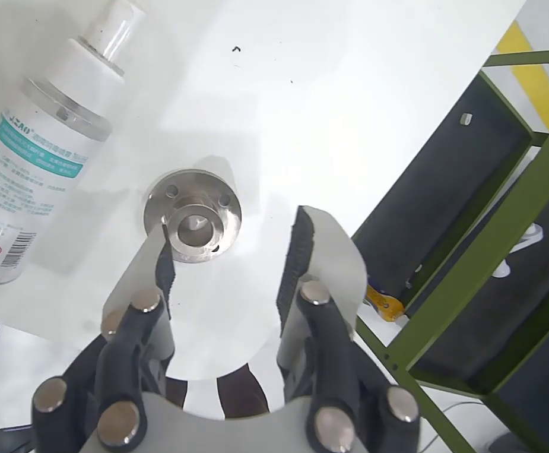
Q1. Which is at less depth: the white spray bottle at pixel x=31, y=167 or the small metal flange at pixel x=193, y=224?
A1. The white spray bottle.

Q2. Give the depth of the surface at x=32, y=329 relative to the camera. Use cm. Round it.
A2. Around 16cm.

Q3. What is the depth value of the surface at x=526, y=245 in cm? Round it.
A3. Around 55cm.

